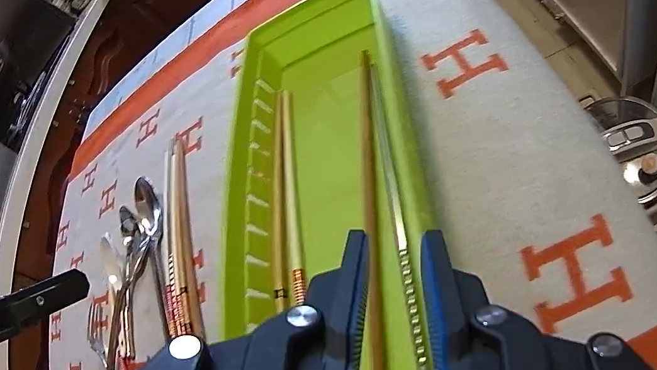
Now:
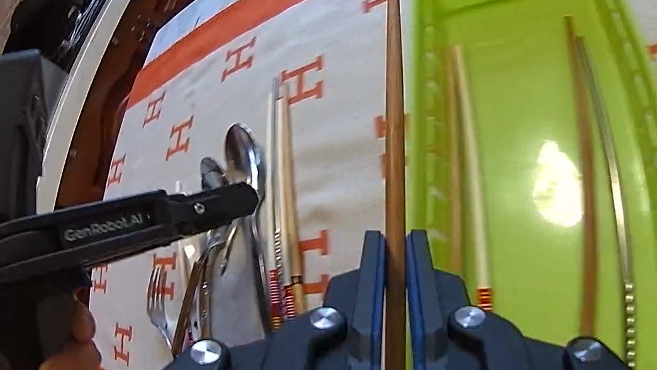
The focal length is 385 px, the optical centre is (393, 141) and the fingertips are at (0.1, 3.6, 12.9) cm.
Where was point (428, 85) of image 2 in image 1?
[252, 124]
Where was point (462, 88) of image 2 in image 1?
[286, 123]
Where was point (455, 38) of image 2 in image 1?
[284, 86]
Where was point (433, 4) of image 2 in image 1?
[265, 62]
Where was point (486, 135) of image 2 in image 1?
[301, 156]
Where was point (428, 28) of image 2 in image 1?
[257, 81]
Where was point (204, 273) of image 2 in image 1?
[126, 298]
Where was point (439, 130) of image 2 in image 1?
[262, 156]
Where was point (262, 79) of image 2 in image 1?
[162, 142]
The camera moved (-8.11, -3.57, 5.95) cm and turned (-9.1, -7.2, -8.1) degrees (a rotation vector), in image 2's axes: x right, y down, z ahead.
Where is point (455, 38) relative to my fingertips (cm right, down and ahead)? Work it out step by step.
In image 1: (284, 86)
Lens distortion: small
Corrected for the turn = (284, 86) rotated by (9.1, 7.2, 8.1) degrees = (345, 12)
Disparity in x = 345 − 455 = -110 px
Pixels from centre = 345 − 393 = -48 px
Depth = (focal length × move right − pixels from centre × move ahead) / disparity = (385 × (-8.11) − (-48) × 5.95) / (-110) = (-3122.35 − (-285.6)) / (-110) = -2836.75 / (-110) = 25.8 cm
Right of the camera ≈ 4.3 cm
Down from the camera ≈ -7.1 cm
From the fingertips = (right, down, depth) − fingertips = (4.3, -7.1, 25.8) − (0.1, 3.6, 12.9) = (4.2, -10.7, 12.9) cm
Between the fingers? no
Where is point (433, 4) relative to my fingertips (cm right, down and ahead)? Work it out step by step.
In image 1: (265, 62)
Lens distortion: too large to triangulate
Estimated depth ≈ 24.0 cm
Right of the camera ≈ 2.6 cm
Down from the camera ≈ -9.0 cm
From the fingertips = (right, down, depth) − fingertips = (2.6, -9.0, 24.0) − (0.1, 3.6, 12.9) = (2.5, -12.6, 11.1) cm
Between the fingers? no
